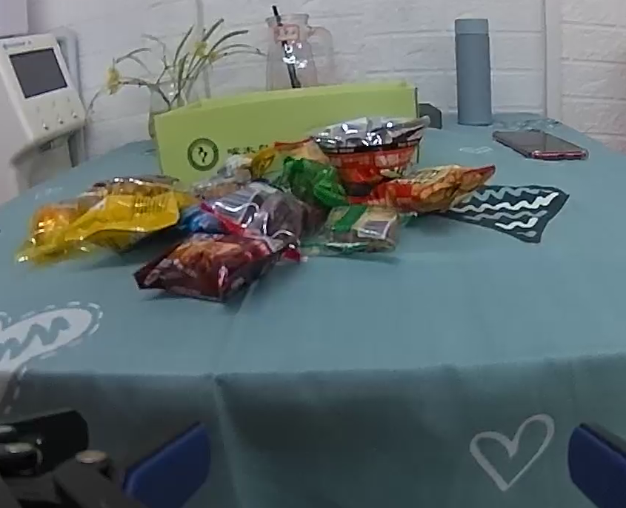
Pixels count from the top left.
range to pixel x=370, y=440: 10 in
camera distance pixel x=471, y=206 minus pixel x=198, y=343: 7 in
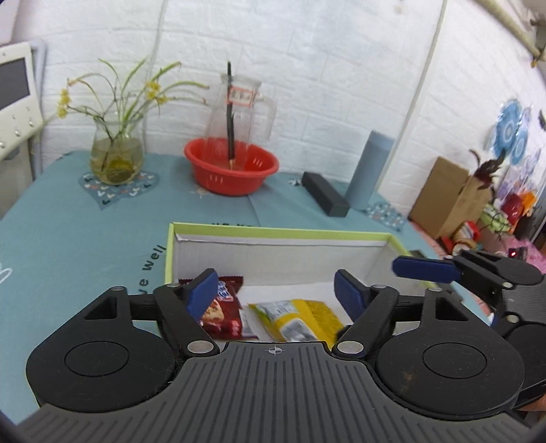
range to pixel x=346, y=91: 22 in
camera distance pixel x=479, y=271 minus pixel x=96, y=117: -8 in
